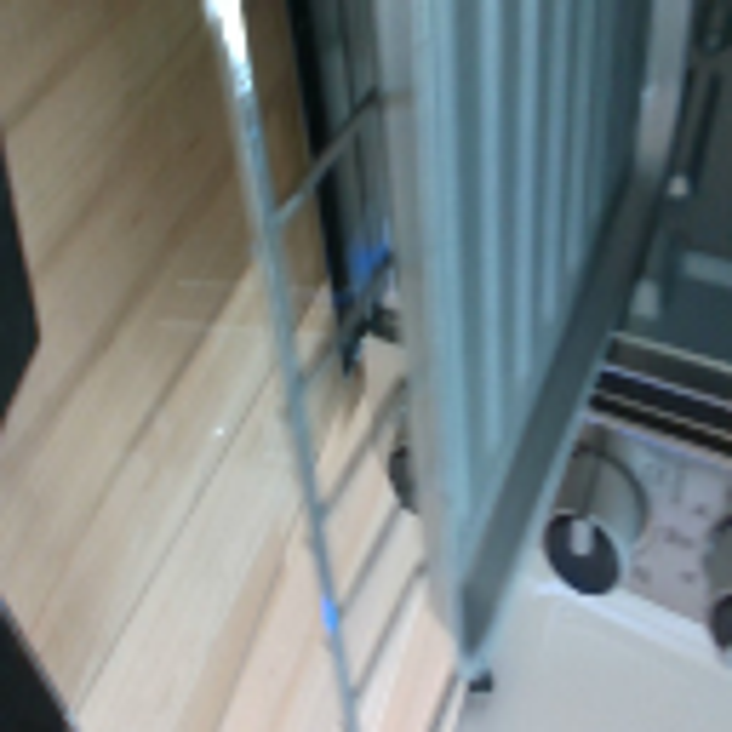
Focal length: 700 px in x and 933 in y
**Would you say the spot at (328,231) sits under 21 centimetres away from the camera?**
No.

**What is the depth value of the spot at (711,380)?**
24.5 centimetres.

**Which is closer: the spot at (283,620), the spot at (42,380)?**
The spot at (42,380).

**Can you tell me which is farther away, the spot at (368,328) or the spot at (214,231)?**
The spot at (368,328).

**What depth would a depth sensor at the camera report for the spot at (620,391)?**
25.6 centimetres.

